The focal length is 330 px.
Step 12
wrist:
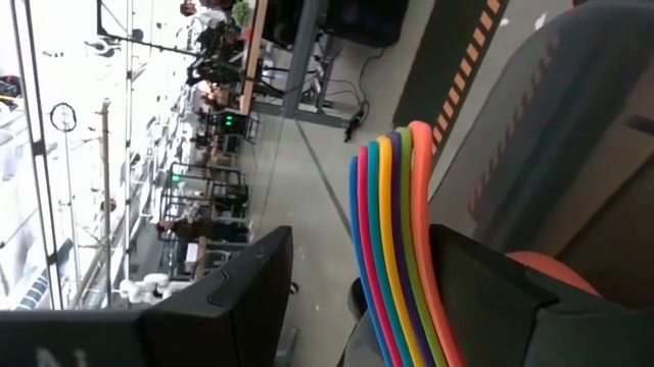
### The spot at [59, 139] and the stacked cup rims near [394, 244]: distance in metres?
4.55

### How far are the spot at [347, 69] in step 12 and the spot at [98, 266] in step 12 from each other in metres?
4.20

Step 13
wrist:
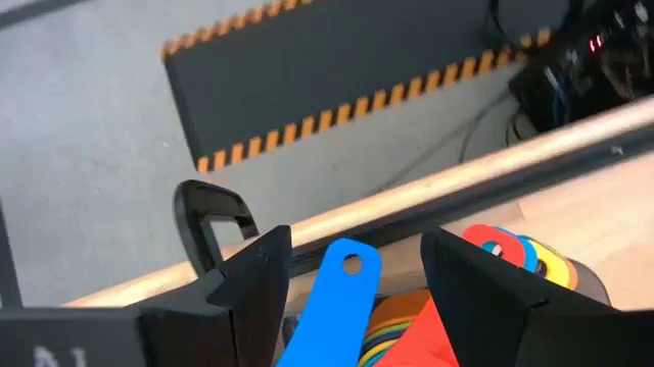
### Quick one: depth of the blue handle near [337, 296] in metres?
0.16

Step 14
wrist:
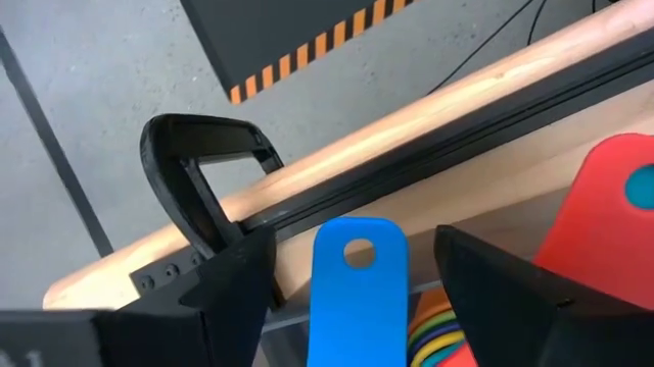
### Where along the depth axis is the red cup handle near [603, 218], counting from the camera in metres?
0.08

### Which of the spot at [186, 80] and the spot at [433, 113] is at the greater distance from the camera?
spot at [186, 80]

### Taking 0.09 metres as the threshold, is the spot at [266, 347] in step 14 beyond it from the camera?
yes

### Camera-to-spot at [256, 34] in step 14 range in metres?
1.02

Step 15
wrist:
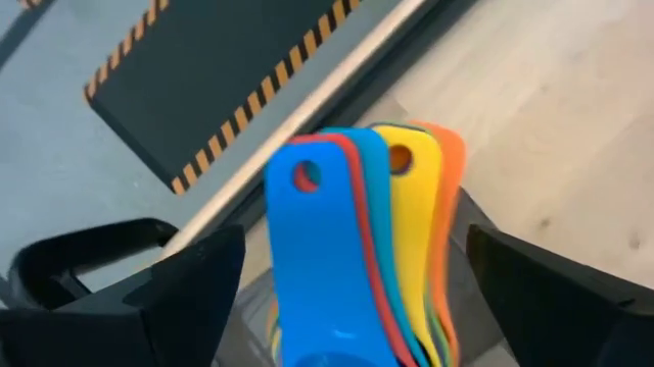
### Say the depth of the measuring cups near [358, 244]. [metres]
0.11

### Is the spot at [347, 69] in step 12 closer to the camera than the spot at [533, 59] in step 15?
no

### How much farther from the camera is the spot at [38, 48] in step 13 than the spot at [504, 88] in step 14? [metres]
1.06

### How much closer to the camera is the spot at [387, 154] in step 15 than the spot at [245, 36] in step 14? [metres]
0.92

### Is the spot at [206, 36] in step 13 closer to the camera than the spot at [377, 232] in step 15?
no

